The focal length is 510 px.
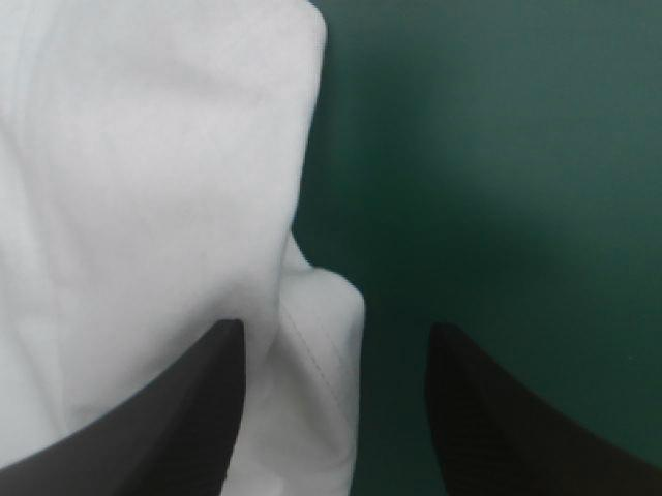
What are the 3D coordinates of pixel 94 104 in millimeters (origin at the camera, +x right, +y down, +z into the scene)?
(-57, -29, 125)

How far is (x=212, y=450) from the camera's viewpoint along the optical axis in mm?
96

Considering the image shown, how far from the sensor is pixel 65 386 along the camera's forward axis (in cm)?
13.8

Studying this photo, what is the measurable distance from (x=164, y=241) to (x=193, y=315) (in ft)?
0.064

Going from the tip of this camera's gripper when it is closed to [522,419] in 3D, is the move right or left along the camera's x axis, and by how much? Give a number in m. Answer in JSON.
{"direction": "right", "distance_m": 0.028}

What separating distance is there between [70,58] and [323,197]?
72 millimetres

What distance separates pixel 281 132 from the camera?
4.78 inches

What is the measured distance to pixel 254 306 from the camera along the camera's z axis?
126 millimetres

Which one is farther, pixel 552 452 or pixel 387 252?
pixel 387 252

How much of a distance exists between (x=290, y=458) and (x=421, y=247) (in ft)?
0.229

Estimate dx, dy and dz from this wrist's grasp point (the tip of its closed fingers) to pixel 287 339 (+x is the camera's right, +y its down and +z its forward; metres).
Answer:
(-0.012, -0.003, 0.007)

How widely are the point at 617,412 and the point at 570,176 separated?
7.1 centimetres

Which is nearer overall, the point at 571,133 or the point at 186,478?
the point at 186,478

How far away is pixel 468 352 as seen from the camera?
0.102 m

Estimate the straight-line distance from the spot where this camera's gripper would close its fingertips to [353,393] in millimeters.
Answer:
23

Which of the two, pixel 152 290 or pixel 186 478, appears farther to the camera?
pixel 152 290

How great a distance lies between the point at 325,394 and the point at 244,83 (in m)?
0.081

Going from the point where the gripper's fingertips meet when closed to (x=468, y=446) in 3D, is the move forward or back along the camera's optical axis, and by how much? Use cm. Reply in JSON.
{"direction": "back", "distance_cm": 3.1}

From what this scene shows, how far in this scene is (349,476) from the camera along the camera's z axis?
145 millimetres

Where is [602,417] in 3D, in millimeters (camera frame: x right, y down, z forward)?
(78, 56, 148)

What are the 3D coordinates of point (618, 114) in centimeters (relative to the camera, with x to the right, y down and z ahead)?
(7.2, -2.7, 12.9)

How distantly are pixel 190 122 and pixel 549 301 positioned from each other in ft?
0.349

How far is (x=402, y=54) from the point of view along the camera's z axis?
0.431ft

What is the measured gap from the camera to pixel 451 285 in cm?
14.5

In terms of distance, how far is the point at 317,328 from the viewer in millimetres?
132
